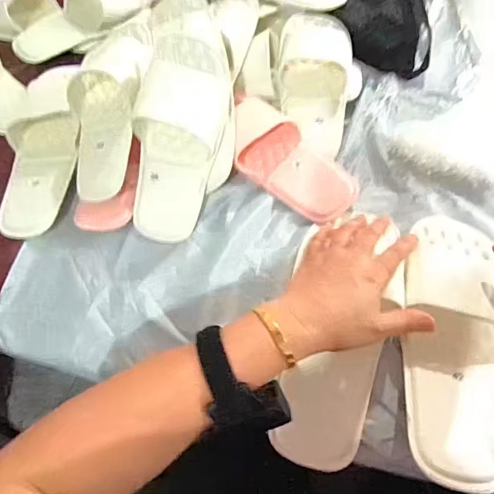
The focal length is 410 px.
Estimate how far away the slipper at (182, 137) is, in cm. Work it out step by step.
Edge pixels: (204, 40), (143, 236)
Actual size across the view ~ 24.2 cm
Size in the image = sqrt((204 - 143)**2 + (236 - 40)**2) = 205 px
Distance = focal length * actual size / size in the image = 410 * 24.2 / 205 = 48.4 cm
